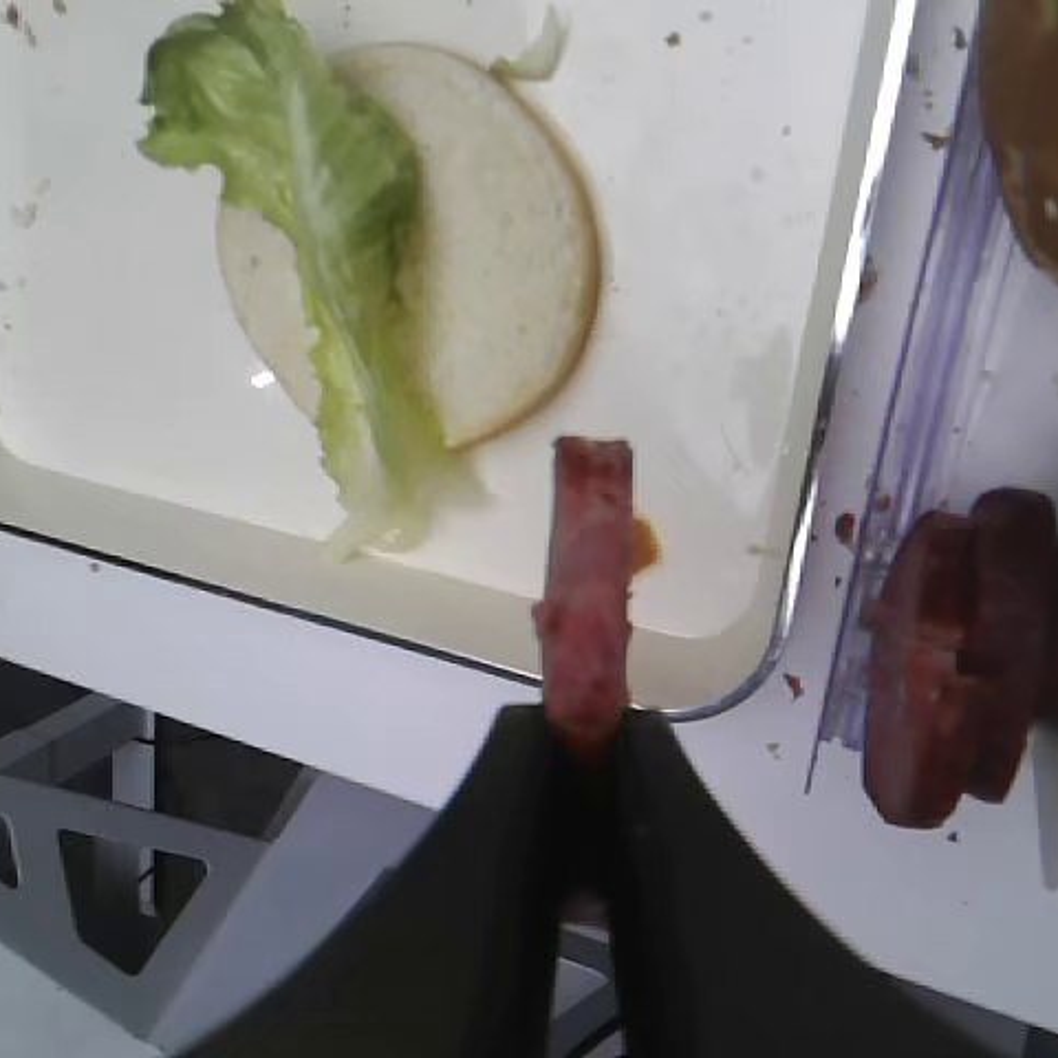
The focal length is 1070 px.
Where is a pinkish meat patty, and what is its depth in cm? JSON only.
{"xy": [591, 578], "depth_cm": 11.7}
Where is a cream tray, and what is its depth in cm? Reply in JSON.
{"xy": [748, 622], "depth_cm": 25.1}
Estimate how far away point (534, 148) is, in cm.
23.1
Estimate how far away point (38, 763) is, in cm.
115.5
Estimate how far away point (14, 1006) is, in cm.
44.3
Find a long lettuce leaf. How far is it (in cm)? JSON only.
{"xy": [316, 210], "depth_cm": 21.8}
